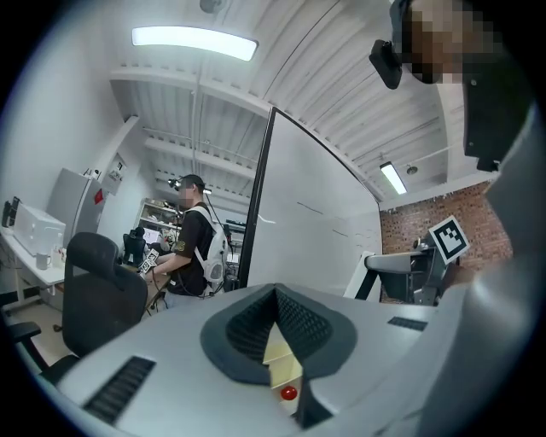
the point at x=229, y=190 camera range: 424.6 centimetres
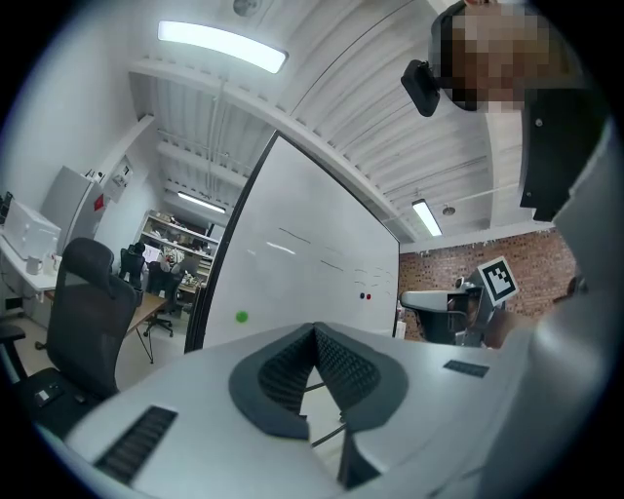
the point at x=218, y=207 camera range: 313.5 centimetres
